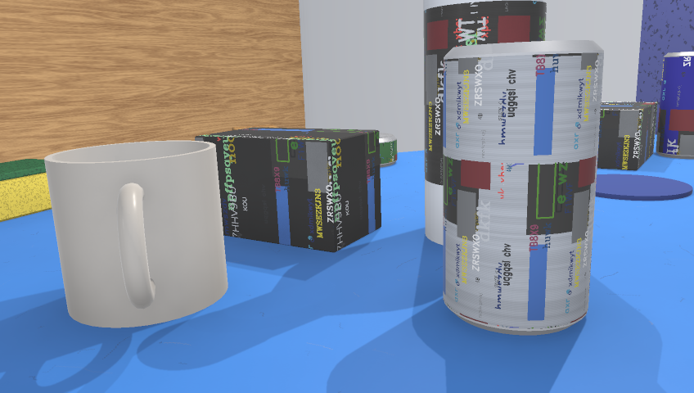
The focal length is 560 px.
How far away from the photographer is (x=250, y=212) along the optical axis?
0.388 metres

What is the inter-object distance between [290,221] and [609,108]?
41.9cm

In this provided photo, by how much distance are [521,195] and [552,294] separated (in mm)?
45

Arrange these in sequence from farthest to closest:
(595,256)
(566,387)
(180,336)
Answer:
1. (595,256)
2. (180,336)
3. (566,387)

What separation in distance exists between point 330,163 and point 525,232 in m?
0.149

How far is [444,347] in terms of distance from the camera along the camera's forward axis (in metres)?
0.231

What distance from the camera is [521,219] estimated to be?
224mm

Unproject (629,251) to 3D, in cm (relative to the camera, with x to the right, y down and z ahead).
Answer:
(17.3, 3.4, 33.9)

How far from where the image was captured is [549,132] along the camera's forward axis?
216mm

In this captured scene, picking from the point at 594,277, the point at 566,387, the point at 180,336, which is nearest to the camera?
the point at 566,387

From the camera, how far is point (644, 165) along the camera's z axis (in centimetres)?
61.8

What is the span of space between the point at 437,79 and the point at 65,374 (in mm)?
254

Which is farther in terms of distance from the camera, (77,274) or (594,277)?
(594,277)

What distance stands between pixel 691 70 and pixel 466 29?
0.440m

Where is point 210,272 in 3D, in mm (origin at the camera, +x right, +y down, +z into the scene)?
(-69, 38, 281)

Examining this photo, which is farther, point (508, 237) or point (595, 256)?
point (595, 256)

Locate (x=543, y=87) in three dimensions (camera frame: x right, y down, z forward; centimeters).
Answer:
(7.5, -4.2, 21.2)

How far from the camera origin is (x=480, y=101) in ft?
0.728

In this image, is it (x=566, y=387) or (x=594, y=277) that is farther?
(x=594, y=277)

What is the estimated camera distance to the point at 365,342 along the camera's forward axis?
23.8cm

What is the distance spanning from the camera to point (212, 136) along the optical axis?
1.294 feet

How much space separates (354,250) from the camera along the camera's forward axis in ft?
1.182

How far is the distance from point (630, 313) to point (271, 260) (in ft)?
0.658
